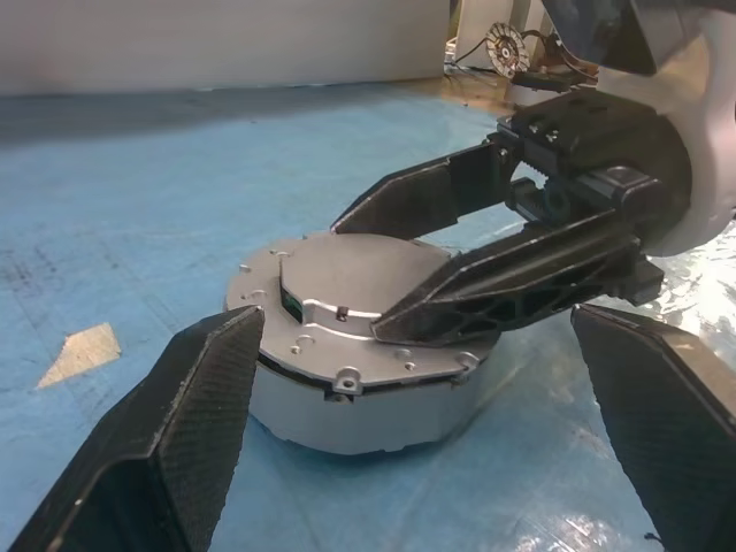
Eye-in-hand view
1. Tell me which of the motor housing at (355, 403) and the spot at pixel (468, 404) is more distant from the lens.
the spot at pixel (468, 404)
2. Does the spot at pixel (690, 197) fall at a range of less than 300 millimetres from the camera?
yes
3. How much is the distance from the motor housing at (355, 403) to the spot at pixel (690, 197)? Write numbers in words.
one hundred twenty-five millimetres
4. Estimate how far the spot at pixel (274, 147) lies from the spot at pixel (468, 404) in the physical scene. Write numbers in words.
three hundred thirty-one millimetres
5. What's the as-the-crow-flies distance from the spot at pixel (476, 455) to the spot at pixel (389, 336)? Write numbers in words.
fifty-five millimetres
